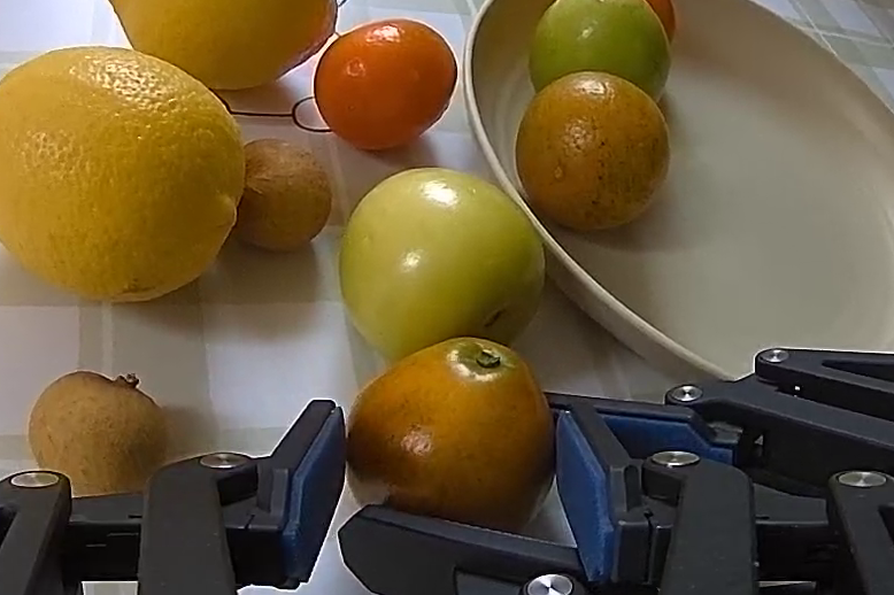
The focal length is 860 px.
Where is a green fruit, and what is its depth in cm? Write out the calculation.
Location: (600, 26)
Edges: (534, 33), (667, 41)
Size in pixels = √((667 - 534)² + (41 - 33)²) = 133 px
Physical size ≈ 4.3 cm
Distance from the camera = focal length × physical size / size in pixels = 860 × 4.3 / 133 = 27.8 cm
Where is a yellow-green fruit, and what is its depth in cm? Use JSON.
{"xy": [108, 167], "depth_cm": 16.4}
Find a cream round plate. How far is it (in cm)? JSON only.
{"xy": [798, 218], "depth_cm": 29.0}
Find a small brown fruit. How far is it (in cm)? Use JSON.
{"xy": [95, 431], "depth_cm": 15.1}
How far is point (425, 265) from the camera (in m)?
0.18
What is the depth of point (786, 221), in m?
0.29
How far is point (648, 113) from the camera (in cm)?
23.2
